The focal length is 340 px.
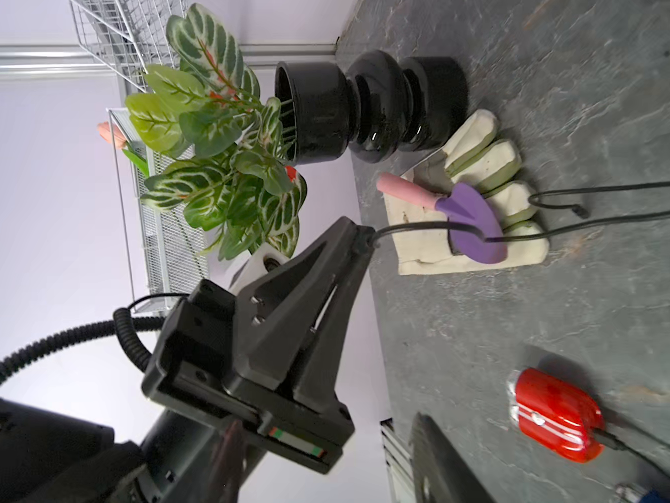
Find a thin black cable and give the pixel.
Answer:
[412, 224]

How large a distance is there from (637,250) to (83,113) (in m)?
0.750

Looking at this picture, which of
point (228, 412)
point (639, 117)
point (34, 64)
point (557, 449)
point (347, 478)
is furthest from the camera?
point (347, 478)

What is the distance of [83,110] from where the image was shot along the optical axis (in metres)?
0.565

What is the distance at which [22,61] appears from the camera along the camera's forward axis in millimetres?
524

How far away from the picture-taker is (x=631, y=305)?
0.237m

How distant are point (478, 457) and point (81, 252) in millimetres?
664

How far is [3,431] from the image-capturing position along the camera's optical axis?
0.461 ft

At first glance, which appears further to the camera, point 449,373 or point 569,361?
point 449,373

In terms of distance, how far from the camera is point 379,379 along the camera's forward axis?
2.330 feet

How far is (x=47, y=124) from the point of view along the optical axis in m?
0.551

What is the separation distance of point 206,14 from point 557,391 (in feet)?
1.235

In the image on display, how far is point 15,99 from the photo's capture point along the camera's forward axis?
1.767 ft

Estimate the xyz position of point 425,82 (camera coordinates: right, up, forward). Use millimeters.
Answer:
(87, 154, 332)

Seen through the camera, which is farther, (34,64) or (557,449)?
(34,64)

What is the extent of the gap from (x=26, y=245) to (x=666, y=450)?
0.801 meters

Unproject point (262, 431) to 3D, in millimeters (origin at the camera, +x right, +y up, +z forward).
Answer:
(-31, -71, 145)

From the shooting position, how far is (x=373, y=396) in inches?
28.02
